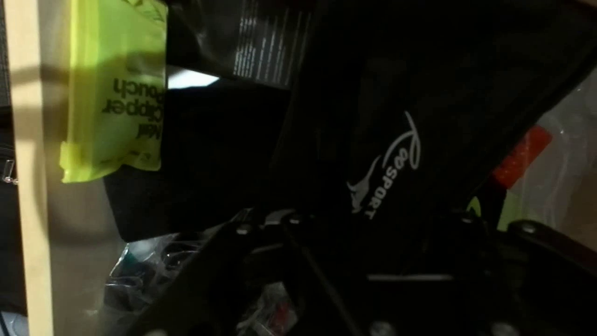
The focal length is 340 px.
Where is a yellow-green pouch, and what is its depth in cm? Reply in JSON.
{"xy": [117, 80], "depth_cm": 16.1}
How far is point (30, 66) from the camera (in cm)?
13.2
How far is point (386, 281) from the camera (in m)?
0.095
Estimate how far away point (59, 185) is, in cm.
15.5
